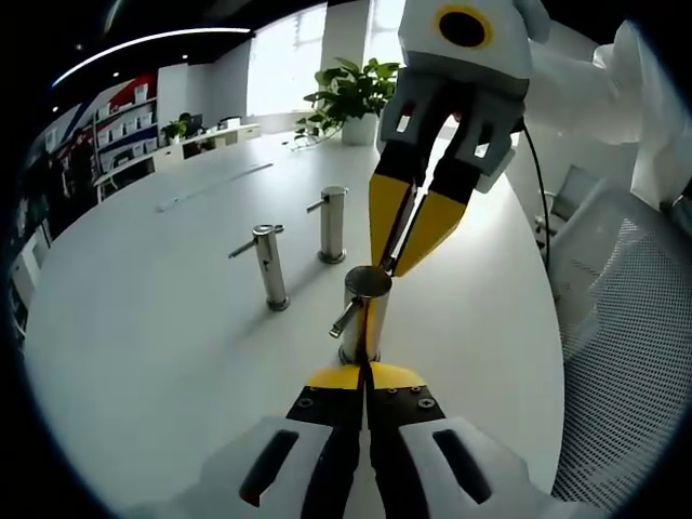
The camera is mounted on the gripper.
For this image, is the camera closer to the spot at (247,133) or not, when compared with the spot at (169,297)?
(1) No
(2) Yes
Answer:
1
The spot at (458,268) is how far from the camera?
(1) 31.6 cm
(2) 21.5 cm
(3) 14.6 cm
Answer:
2
Less than 29 cm between the lens and the spot at (228,345)?
(1) Yes
(2) No
Answer:
1
Kindly provide the distance between the spot at (180,380) and the spot at (190,151).
(1) 248.5 cm
(2) 559.4 cm
(3) 372.8 cm
Answer:
3
Depth estimate for the spot at (190,151), please.
(1) 482.4 cm
(2) 975.3 cm
(3) 238.6 cm
(4) 118.0 cm
Answer:
3
From where this photo was taken, how far away is the spot at (394,195)?
(1) 7.2 cm
(2) 11.1 cm
Answer:
2
Report the depth value at the spot at (180,380).
(1) 5.4 cm
(2) 9.9 cm
Answer:
2
